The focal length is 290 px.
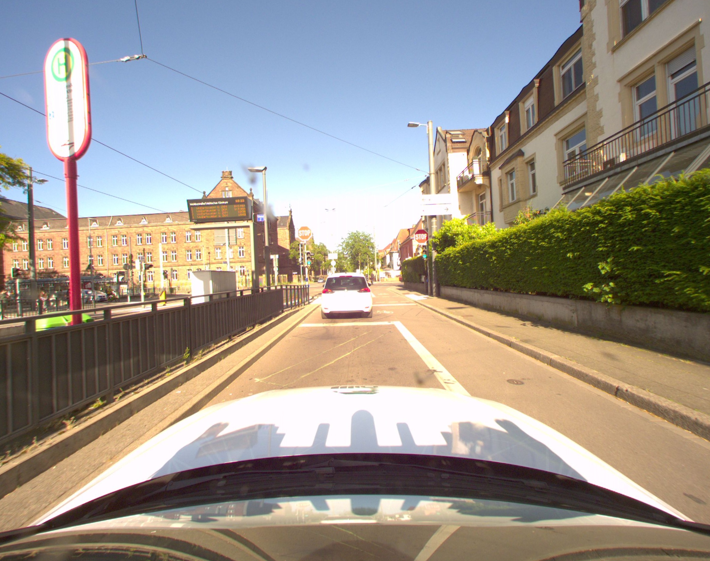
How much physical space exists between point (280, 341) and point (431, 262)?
1246 cm

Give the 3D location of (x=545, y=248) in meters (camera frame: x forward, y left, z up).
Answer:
(7.10, -4.54, 0.76)

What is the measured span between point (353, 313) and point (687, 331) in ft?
26.3

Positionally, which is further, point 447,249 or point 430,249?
point 430,249

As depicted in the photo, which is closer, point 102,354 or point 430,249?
point 102,354

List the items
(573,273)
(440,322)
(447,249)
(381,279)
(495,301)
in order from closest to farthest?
(573,273) < (440,322) < (495,301) < (447,249) < (381,279)

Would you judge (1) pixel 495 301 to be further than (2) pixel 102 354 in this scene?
Yes

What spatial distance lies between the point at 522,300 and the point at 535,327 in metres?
1.77

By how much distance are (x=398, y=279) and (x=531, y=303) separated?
4512 centimetres

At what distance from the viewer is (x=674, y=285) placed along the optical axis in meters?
4.30

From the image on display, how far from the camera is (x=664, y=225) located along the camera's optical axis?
437cm

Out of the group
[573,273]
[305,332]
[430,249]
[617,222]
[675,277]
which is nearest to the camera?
[675,277]

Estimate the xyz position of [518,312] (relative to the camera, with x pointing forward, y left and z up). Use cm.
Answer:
(876, -480, -92)

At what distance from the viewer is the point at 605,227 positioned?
539 centimetres

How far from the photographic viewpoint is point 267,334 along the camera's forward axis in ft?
24.1

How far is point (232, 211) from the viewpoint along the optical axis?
7.76 meters

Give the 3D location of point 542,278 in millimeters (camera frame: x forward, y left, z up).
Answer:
(7322, -4592, 57)

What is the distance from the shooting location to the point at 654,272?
4595mm

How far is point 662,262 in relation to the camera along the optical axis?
14.8 feet

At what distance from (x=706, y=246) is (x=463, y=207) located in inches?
827

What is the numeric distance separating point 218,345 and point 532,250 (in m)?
7.65

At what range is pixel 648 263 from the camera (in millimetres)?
4721

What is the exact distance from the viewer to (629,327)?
5224mm
